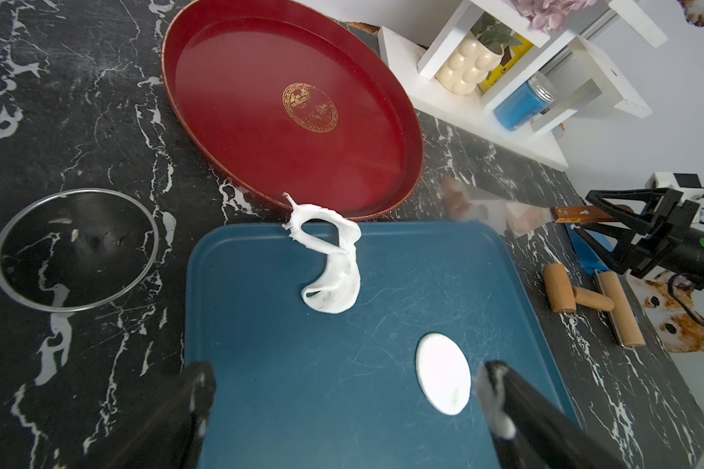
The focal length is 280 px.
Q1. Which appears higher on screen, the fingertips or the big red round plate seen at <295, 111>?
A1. The big red round plate seen at <295, 111>

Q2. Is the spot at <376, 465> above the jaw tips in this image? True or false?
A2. False

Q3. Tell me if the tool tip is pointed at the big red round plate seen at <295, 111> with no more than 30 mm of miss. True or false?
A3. False

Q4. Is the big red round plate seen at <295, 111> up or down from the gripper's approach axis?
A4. up

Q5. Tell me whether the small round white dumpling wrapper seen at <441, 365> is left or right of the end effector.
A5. right

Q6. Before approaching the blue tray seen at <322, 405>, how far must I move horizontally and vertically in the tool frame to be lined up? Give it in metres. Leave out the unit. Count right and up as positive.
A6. -0.020, -0.128

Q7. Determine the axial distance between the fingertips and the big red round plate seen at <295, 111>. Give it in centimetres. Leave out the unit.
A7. 28.4

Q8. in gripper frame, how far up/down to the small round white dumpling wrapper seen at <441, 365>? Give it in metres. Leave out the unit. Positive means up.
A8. -0.155

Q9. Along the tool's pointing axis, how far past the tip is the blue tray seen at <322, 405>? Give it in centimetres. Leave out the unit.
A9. 6.8

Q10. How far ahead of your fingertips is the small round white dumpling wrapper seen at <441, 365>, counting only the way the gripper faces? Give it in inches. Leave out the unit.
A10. 4.7

